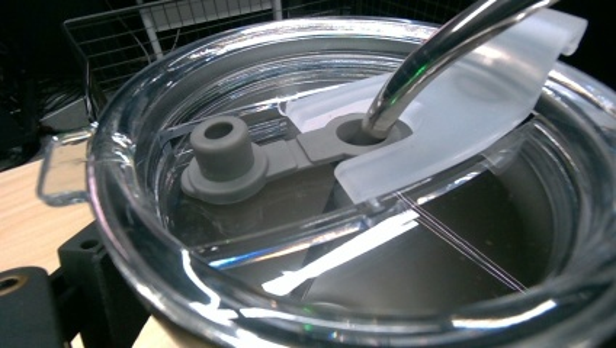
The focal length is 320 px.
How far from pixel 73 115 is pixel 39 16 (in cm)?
49.1

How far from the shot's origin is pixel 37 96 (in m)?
1.781

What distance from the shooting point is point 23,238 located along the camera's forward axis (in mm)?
305

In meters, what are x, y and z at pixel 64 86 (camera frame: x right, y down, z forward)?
(-1.451, -0.526, 1.862)

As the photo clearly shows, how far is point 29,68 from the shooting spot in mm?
1723

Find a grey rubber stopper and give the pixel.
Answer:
(221, 155)

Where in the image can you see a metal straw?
[436, 58]

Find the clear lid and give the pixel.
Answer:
(349, 180)

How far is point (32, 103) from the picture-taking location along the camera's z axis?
1.566 meters

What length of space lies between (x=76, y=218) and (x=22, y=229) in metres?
0.050

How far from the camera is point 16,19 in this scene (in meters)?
1.555

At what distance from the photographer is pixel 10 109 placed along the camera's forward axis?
1.384 meters

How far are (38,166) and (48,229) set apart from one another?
12.3cm

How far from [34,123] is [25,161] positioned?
0.659ft

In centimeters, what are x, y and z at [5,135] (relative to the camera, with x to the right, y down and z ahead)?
(-126.1, -16.1, 130.3)

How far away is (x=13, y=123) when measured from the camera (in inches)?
52.29

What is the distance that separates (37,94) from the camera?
1.789m
